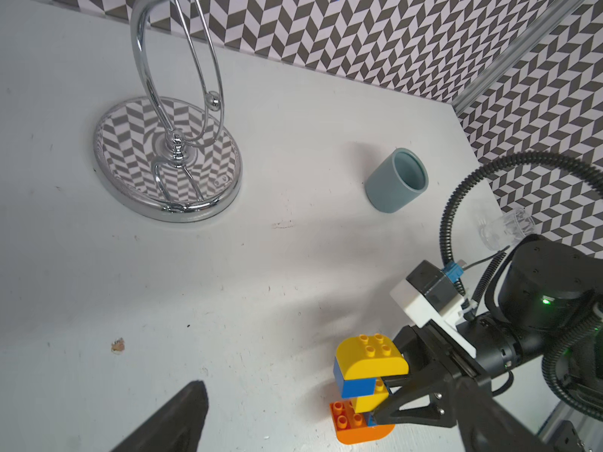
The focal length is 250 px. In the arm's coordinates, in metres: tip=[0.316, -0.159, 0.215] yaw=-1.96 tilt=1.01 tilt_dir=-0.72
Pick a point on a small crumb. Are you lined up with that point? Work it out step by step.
Small crumb: at (117, 345)
Going straight down, the gripper lands at: (223, 376)
Offset right in the image ≈ -0.096 m
Offset up in the image ≈ 0.024 m
Image right, in the arm's axes = (cos(yaw), sin(yaw)) = (cos(-1.96), sin(-1.96)) = (-0.379, -0.925)
Image up, in the arm's axes = (-sin(yaw), cos(yaw)) = (0.925, -0.379)
Move = offset right * image right + offset up * image up = -0.096 * (-0.379, -0.925) + 0.024 * (0.925, -0.379) = (0.059, 0.080) m
Target = tip + move = (0.316, -0.159) + (0.059, 0.080) = (0.375, -0.079) m
Distance to move = sqrt(0.059^2 + 0.080^2) = 0.099 m
Lined up (within 0.02 m)? 0.099 >= 0.02, so no
